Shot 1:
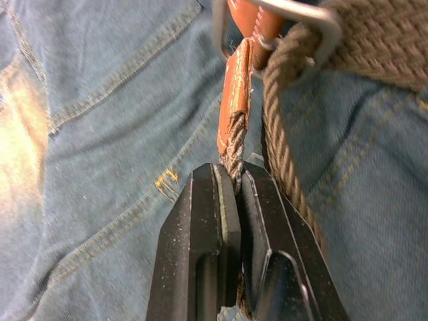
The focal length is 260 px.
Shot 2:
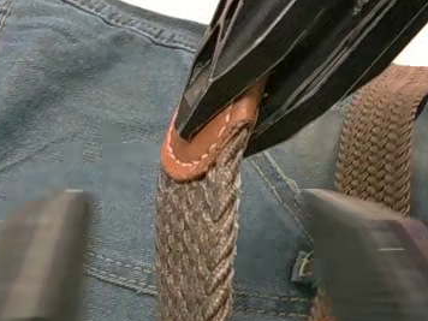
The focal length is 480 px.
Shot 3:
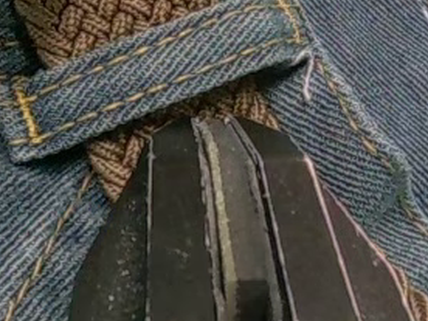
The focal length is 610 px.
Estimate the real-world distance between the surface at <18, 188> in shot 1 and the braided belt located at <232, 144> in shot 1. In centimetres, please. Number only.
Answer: 26.5
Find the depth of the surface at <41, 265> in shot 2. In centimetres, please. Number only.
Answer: 6.5
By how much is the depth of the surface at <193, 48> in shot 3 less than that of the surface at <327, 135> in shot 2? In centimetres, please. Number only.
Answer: 13.9
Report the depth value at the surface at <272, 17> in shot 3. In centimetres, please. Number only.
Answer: 9.5
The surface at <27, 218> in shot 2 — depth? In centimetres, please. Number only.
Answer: 7.6
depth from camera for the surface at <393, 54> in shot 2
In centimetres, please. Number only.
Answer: 11.5
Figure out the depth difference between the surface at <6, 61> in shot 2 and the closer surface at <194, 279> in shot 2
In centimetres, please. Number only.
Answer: 15.6
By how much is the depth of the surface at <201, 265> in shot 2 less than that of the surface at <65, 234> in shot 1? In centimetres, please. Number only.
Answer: 10.3
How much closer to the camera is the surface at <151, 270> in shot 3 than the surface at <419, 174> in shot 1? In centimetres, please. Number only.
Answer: 3.8
